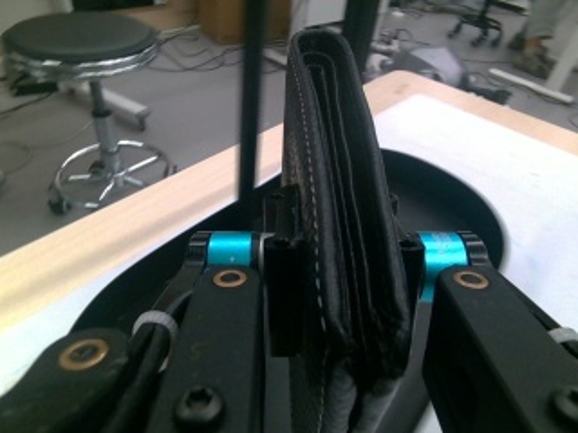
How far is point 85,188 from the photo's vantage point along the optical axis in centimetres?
120.9

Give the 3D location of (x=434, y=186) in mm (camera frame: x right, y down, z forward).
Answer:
(115, -24, 310)

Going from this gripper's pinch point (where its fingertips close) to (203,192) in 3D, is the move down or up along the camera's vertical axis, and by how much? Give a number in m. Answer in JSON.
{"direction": "up", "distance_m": 0.027}

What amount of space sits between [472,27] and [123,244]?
12.888 feet

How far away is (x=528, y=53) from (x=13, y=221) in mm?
3209

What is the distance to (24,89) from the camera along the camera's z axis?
1.674m

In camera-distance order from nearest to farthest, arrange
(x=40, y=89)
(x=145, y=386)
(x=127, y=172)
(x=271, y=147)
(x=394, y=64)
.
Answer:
1. (x=145, y=386)
2. (x=271, y=147)
3. (x=127, y=172)
4. (x=40, y=89)
5. (x=394, y=64)

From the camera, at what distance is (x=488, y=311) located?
6.7 centimetres

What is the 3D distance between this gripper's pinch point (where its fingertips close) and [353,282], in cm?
4.0

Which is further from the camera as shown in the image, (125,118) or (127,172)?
(125,118)

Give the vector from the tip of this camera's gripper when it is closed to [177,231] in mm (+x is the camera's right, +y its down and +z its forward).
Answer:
(-91, 4, 173)

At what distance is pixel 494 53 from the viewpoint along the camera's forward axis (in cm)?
288.9

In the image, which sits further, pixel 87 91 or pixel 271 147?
pixel 87 91

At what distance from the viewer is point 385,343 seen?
2.64 inches

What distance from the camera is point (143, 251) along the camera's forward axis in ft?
0.881

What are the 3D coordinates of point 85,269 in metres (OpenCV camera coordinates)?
(-0.130, 0.034, 0.251)

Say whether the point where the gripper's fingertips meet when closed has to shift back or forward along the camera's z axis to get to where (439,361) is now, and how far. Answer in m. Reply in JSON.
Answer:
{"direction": "back", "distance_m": 0.039}

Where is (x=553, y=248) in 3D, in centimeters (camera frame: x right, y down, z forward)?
(20.4, 2.4, 29.7)

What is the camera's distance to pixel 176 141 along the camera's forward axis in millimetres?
1497

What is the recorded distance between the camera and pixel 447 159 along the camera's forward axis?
0.380m

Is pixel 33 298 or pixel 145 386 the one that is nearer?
pixel 145 386

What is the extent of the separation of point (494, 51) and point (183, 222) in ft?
11.010

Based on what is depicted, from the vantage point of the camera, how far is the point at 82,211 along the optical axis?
1.152 m

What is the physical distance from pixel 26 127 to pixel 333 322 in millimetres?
1752

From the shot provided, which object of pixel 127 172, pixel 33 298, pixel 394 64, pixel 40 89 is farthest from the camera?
pixel 394 64

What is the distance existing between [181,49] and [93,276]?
2.268 meters

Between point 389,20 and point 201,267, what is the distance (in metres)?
3.608
